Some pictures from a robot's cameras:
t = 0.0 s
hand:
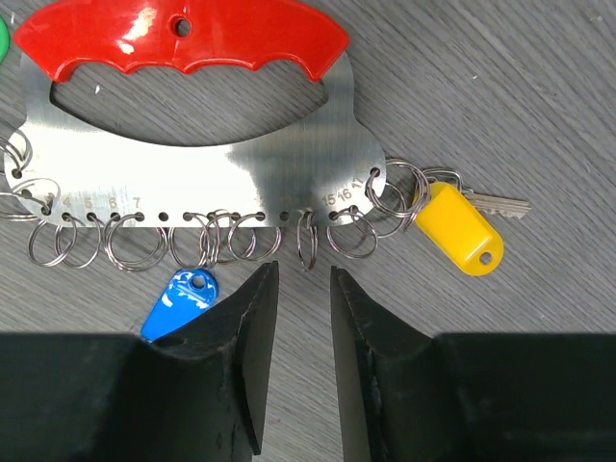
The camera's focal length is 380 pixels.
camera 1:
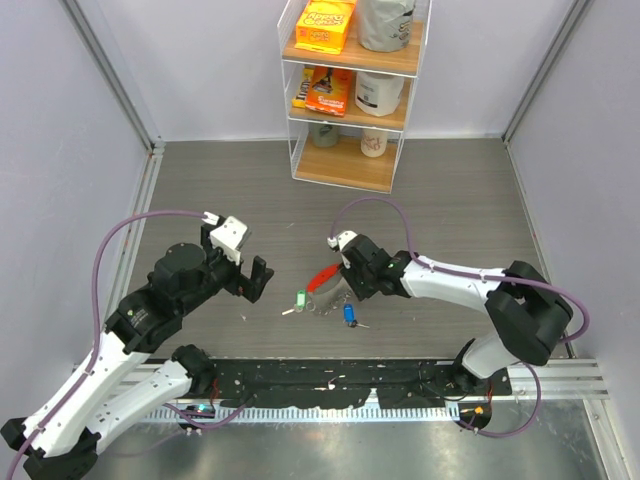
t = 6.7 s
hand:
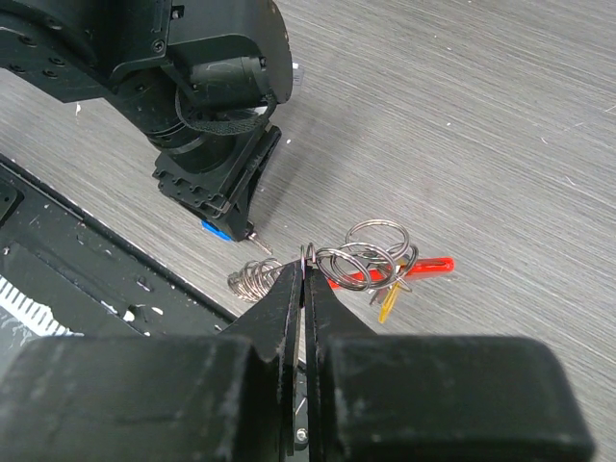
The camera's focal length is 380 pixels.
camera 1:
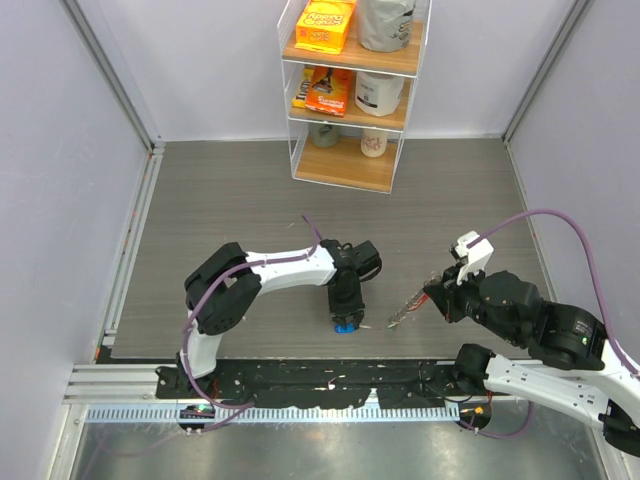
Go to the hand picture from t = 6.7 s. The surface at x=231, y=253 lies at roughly 404 mm from the camera.
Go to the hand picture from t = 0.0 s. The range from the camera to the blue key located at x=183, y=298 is 170 mm.
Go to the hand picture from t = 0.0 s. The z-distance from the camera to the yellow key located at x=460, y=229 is 159 mm.
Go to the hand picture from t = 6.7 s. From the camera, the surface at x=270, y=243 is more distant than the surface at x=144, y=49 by 211 mm.
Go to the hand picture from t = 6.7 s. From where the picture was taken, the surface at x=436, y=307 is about 365 mm away.
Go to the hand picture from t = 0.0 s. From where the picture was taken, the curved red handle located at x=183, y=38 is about 133 mm away.
